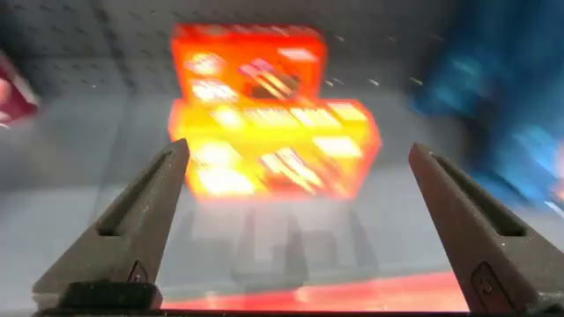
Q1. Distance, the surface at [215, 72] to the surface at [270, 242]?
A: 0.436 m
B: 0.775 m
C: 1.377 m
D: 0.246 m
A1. D

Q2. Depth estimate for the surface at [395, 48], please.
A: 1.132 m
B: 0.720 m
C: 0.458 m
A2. C

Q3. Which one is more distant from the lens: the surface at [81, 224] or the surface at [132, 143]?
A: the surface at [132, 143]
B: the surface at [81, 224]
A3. A

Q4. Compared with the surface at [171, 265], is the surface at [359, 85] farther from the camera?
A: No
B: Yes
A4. B

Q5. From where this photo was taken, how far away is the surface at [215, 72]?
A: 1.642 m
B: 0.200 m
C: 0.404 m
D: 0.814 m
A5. C

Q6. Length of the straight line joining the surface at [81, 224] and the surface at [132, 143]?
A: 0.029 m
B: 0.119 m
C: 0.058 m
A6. B

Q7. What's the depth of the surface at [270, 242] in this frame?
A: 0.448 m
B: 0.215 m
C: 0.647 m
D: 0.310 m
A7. D

